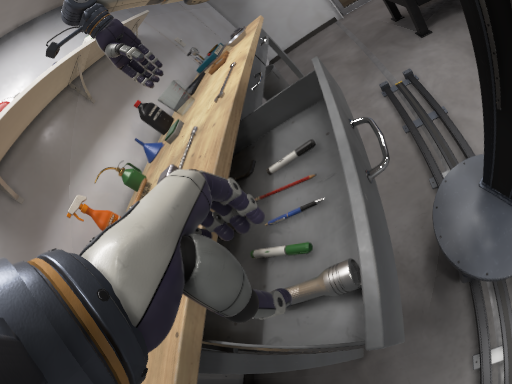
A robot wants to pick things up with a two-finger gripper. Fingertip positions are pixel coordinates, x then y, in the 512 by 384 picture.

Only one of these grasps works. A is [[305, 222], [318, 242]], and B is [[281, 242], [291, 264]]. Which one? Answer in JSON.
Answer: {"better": "B", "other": "misses"}

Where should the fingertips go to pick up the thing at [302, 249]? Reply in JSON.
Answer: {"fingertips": [[279, 262], [282, 243]]}

